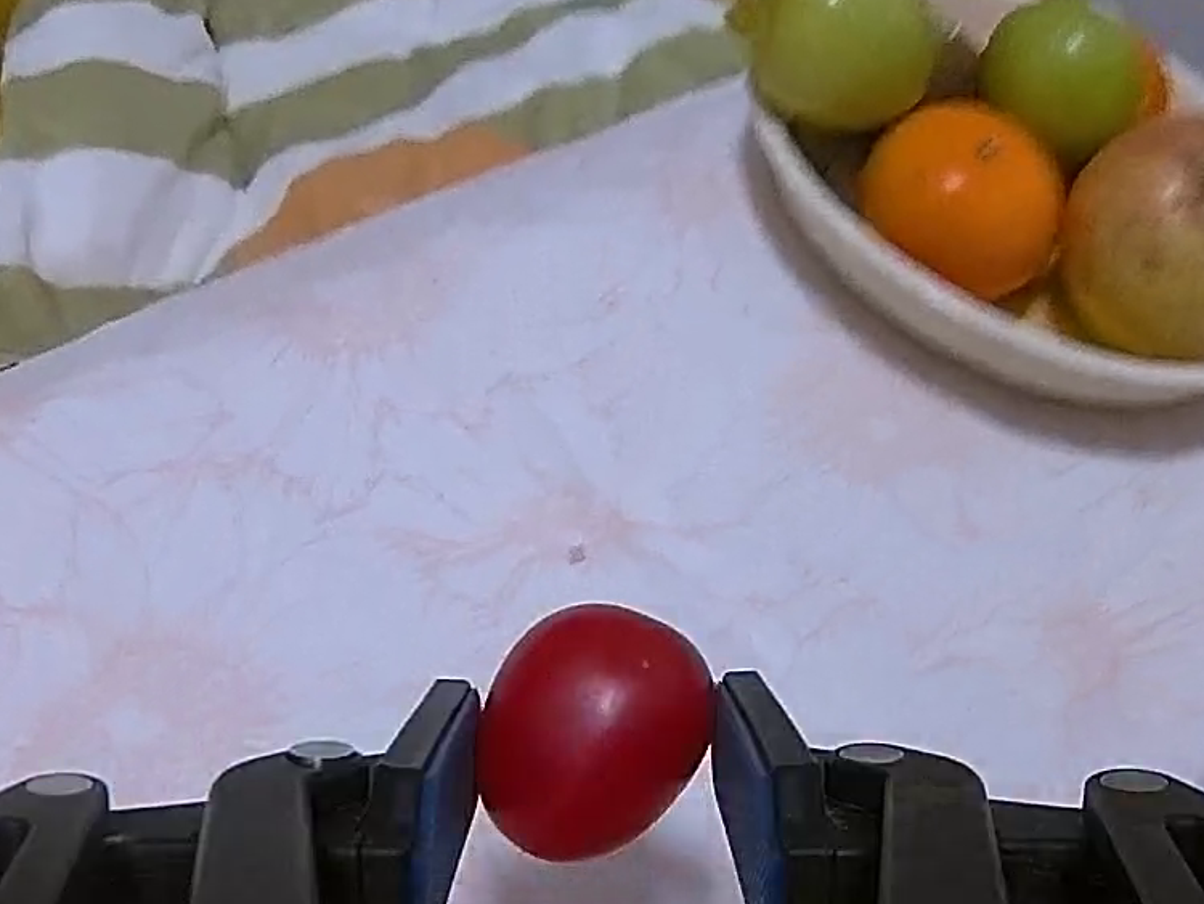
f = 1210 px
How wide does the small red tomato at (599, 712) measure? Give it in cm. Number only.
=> 2.7
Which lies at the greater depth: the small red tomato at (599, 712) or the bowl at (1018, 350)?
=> bowl
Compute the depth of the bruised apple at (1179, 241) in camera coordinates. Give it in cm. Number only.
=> 28.3
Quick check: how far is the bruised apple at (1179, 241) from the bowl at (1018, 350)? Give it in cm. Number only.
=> 5.3
